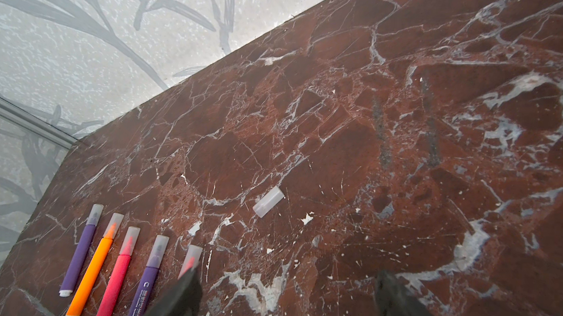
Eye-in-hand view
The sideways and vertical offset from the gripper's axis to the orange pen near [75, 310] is 28.4 cm to the left and 23.5 cm down.
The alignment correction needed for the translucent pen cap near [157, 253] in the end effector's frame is 16.6 cm to the left and 16.0 cm down.
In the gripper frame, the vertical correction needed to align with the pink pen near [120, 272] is 19.2 cm down.
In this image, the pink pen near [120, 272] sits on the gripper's left.
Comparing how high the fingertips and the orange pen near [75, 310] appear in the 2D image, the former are higher.
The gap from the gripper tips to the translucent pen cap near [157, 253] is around 27.2 cm.
